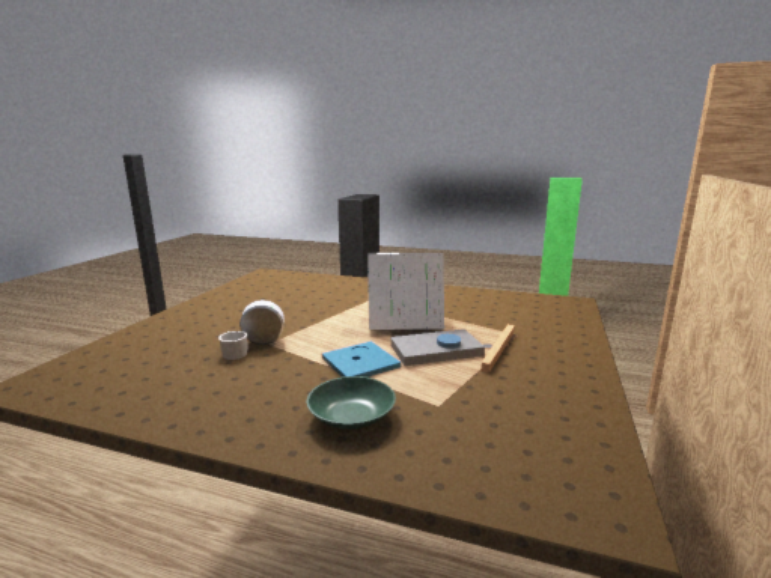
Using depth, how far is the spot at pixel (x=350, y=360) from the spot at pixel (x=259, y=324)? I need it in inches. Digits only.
8.2

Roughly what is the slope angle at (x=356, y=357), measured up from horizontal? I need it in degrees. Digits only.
3

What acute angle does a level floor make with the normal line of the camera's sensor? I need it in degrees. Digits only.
18

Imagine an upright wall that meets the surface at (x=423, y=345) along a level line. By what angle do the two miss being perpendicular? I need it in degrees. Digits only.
0

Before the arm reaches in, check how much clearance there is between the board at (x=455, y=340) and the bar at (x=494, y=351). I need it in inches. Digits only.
0.4

